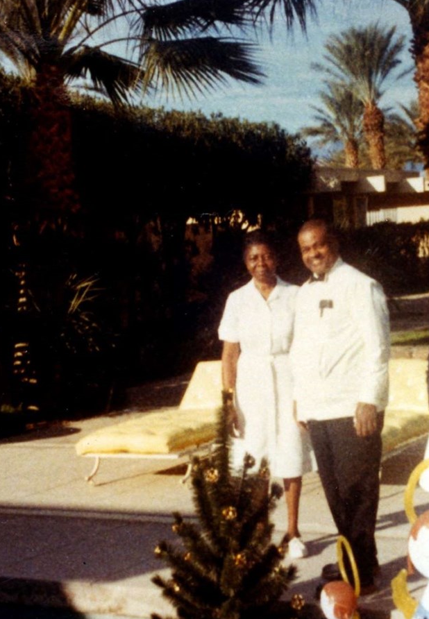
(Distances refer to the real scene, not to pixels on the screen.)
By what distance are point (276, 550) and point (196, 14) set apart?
9.55 metres

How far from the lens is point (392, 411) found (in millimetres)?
7557

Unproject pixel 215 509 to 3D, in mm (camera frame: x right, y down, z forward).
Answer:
(4, 751, 3708)

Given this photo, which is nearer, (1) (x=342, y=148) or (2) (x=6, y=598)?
(2) (x=6, y=598)

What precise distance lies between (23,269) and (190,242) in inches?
193

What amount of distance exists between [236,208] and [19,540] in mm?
11317

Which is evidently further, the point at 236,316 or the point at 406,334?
the point at 406,334

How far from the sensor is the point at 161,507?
6.53 meters

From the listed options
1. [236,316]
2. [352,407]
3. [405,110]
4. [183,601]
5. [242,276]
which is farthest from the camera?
[405,110]

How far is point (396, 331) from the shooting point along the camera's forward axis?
16.9 m

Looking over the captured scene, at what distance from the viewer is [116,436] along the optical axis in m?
7.09

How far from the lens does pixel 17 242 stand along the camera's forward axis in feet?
38.3

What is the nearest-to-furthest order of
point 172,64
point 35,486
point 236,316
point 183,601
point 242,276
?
point 183,601, point 236,316, point 35,486, point 172,64, point 242,276

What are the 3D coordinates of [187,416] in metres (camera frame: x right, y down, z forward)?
(-0.22, 0.85, 7.82)

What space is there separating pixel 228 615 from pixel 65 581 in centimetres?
164

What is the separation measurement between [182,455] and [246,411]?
151cm

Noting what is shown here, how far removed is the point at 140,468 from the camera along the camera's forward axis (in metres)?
7.90

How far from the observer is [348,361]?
461 cm

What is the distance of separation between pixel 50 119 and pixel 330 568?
8329mm

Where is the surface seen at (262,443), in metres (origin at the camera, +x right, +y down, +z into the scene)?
(0.27, 0.74, 5.46)

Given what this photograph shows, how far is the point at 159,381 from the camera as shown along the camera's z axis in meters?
14.1

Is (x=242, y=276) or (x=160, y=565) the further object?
(x=242, y=276)

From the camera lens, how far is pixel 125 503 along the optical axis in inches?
265
